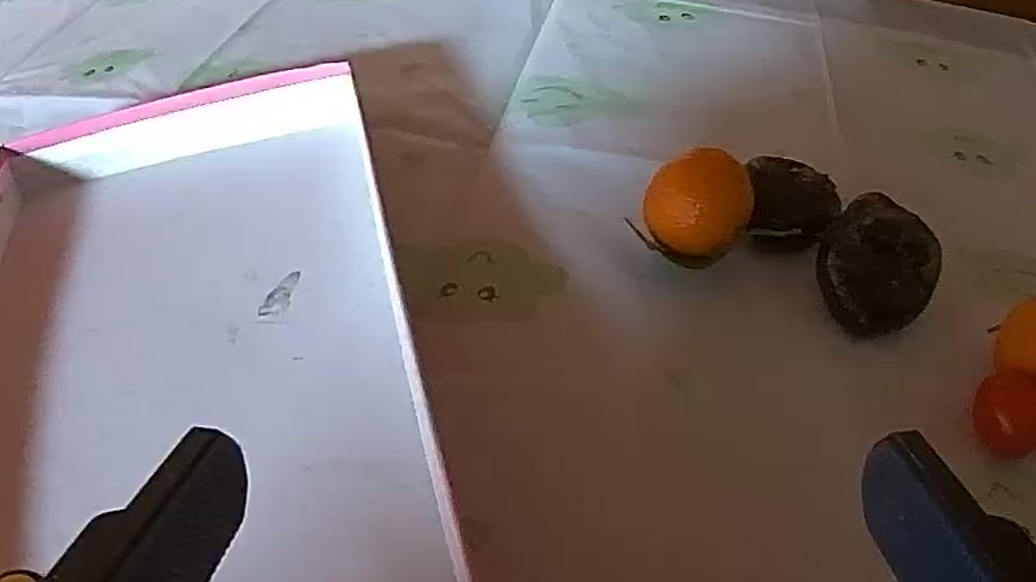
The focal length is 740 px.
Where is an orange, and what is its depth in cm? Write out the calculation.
Position in the image: (695, 209)
Opposite edges: (674, 250), (723, 152)
Size in the image = √((723 - 674)² + (250 - 152)²) = 110 px
Real size ≈ 4.1 cm
Distance from the camera = focal length · real size / size in the image = 740 · 4.1 / 110 = 27.6 cm
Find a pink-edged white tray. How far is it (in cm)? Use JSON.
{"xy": [159, 269], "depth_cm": 26.3}
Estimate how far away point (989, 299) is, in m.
0.267
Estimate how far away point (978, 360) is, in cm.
24.3
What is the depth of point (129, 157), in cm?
31.0
